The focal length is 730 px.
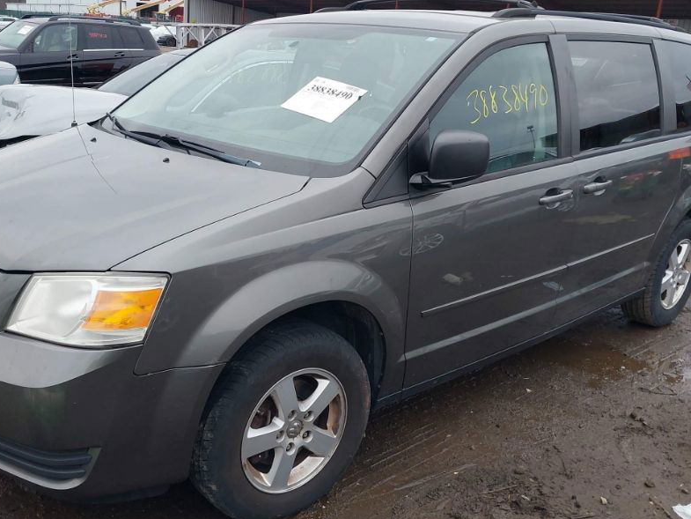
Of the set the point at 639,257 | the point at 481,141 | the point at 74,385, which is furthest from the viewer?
the point at 639,257

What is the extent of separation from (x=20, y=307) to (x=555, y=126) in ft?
8.21

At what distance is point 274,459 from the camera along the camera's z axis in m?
2.58

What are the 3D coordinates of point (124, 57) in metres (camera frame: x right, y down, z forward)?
(-3.56, -3.25, 11.64)

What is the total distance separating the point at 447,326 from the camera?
10.2ft

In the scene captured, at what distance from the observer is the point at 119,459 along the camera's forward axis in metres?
2.17

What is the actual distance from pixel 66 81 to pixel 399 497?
1043 centimetres

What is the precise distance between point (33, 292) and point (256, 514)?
1096 millimetres

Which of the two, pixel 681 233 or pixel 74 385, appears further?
pixel 681 233

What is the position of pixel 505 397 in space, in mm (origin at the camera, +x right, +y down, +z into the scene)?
(830, 719, 3871)

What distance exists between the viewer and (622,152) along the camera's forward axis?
12.8ft

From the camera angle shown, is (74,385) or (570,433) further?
(570,433)

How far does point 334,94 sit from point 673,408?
2445mm

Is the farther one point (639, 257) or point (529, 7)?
point (639, 257)

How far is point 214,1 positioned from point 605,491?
36.3 meters

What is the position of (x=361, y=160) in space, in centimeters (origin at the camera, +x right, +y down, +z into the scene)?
(6, -37, 274)

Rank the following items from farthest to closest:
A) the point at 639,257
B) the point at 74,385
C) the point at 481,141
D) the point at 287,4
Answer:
the point at 287,4, the point at 639,257, the point at 481,141, the point at 74,385

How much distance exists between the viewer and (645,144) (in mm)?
4105

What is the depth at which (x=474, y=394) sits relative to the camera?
387 centimetres

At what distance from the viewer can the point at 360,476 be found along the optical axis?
3057 mm

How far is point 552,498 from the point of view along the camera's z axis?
3.03m

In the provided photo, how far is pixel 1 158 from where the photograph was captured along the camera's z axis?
9.85 feet

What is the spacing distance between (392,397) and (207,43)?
2268 millimetres
